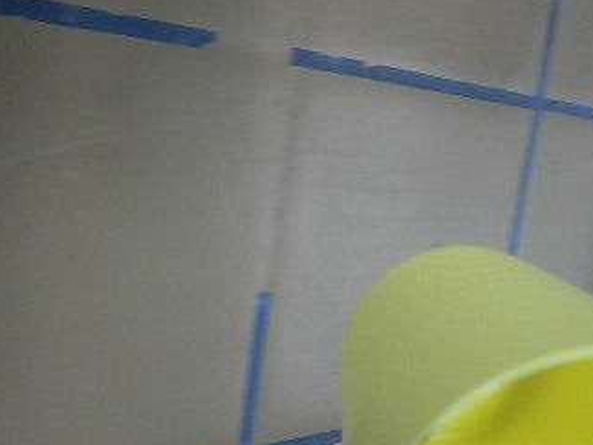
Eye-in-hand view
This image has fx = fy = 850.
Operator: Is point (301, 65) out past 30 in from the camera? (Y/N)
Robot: N
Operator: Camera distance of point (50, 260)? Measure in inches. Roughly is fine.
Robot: Point (50, 260) sits 16 in from the camera.
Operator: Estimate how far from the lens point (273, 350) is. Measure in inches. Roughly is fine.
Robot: Point (273, 350) is at a depth of 20 in.
